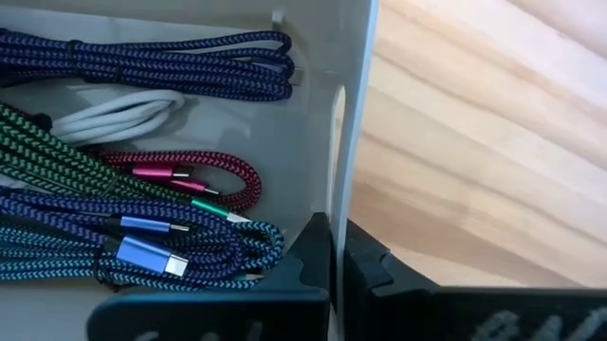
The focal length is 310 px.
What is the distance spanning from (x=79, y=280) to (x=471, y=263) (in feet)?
0.637

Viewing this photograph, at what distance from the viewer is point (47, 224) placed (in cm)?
11.5

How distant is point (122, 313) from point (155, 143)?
0.355ft

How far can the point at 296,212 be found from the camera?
0.141 meters

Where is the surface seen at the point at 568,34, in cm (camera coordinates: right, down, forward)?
(13.6, -7.0, 15.4)

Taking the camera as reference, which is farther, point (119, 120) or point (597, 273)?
point (597, 273)

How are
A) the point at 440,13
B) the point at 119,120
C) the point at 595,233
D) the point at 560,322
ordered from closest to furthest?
the point at 560,322 → the point at 119,120 → the point at 440,13 → the point at 595,233

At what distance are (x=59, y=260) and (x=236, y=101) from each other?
9.6cm

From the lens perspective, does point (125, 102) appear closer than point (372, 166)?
Yes

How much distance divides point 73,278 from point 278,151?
0.350 ft

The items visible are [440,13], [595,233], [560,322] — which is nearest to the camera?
[560,322]

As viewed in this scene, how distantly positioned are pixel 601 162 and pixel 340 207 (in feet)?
0.559

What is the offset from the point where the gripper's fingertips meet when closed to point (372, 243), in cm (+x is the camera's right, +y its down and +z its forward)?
(0.8, 0.0, -2.9)

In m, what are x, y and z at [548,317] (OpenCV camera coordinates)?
(0.029, 0.017, 0.035)

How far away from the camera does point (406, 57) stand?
5.84 inches

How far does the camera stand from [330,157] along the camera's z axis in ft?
0.447

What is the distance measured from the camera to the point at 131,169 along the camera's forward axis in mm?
125

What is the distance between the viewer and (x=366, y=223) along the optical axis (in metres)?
0.158

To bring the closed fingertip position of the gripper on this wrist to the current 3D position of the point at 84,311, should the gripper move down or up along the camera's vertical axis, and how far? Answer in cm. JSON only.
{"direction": "down", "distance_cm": 4.5}

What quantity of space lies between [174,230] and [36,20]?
99 mm

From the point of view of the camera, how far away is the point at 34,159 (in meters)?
0.112

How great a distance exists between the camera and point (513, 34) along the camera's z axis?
15.2 centimetres

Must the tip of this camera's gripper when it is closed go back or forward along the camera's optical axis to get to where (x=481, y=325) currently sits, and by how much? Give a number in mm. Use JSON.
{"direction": "back", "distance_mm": 74}

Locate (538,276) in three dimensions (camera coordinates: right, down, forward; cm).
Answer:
(13.4, 5.9, 17.1)

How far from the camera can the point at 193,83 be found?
12.3 centimetres

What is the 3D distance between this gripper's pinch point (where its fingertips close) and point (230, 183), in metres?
0.051
